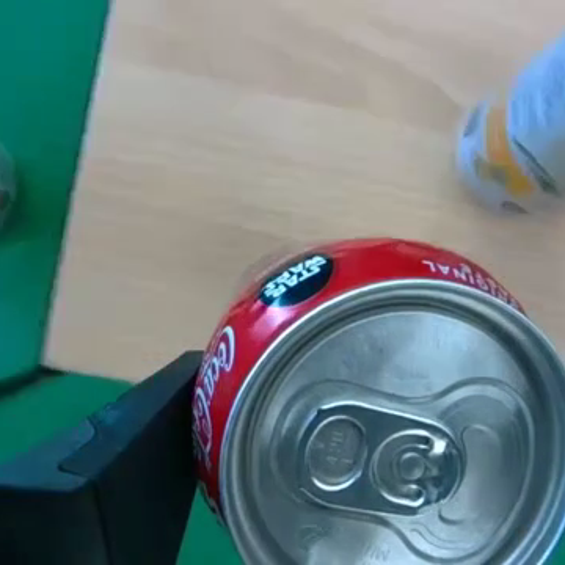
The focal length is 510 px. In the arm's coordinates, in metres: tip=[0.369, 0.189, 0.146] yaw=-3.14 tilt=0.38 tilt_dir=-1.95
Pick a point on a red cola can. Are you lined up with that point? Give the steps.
Red cola can: at (388, 413)
Going straight down, the gripper lands at: (368, 376)
Gap right in the image ≈ -0.005 m (as if seen from straight overhead; perspective puts the point's pixel right of the landing spot)
Gap up in the image ≈ 0.001 m
Image right, in the arm's axes = (cos(yaw), sin(yaw)) = (cos(-3.14), sin(-3.14)) = (-1.000, -0.002)
Image up, in the arm's axes = (-sin(yaw), cos(yaw)) = (0.002, -1.000)
Move = gap right · image right + gap up · image up = -0.005 · (-1.000, -0.002) + 0.001 · (0.002, -1.000) = (0.005, -0.001) m
Target = tip + move = (0.369, 0.189) + (0.005, -0.001) = (0.374, 0.188) m
Length of the move = √(0.005² + (-0.001)²) = 0.005 m
Lined up (within 0.02 m)? 0.005 < 0.02, so yes
